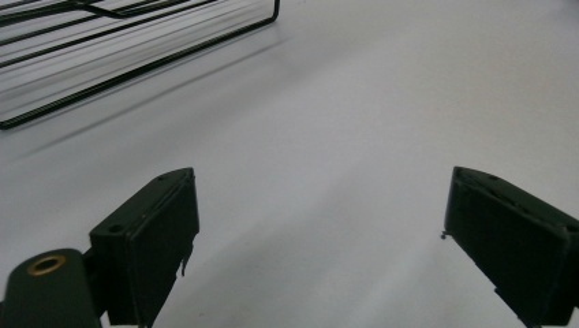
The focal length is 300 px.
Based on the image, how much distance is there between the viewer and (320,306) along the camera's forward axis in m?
0.122

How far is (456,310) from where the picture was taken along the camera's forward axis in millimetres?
125

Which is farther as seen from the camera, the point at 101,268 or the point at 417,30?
the point at 417,30

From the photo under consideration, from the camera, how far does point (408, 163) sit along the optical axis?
6.69 inches

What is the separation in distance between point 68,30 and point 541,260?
0.290 metres

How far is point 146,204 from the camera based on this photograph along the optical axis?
0.229 feet

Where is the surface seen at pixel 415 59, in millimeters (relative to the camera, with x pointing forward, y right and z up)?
(230, 98, 82)

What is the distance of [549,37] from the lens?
0.873ft

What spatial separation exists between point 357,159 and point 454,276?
0.074 m

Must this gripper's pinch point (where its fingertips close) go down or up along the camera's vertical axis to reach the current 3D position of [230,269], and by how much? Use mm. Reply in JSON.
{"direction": "down", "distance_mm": 38}

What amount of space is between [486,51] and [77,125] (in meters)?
0.304

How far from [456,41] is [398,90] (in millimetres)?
96

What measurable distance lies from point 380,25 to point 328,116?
0.126m

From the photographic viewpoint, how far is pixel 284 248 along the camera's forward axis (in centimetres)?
13.6

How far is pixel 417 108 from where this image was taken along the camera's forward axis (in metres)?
0.197

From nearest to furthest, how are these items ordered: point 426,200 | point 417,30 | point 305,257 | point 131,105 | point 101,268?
1. point 101,268
2. point 305,257
3. point 426,200
4. point 131,105
5. point 417,30

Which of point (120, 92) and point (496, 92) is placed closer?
point (120, 92)

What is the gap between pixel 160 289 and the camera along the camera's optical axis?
0.070 metres

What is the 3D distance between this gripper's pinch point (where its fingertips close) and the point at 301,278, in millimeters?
45

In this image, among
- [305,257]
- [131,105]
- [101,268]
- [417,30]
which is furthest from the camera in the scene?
[417,30]

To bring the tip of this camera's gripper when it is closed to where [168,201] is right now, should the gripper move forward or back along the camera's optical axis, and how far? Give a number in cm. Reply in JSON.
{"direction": "back", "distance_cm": 3.9}

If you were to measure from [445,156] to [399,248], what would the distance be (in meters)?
0.070

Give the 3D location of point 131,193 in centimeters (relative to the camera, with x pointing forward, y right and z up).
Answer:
(14.5, -7.8, -1.4)

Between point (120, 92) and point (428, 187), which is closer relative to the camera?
point (428, 187)

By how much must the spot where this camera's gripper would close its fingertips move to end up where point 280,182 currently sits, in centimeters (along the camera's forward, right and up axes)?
(4.2, -1.5, -0.2)

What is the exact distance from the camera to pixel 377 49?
0.233m

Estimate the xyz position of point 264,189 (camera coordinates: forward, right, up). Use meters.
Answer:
(0.153, -0.013, -0.013)
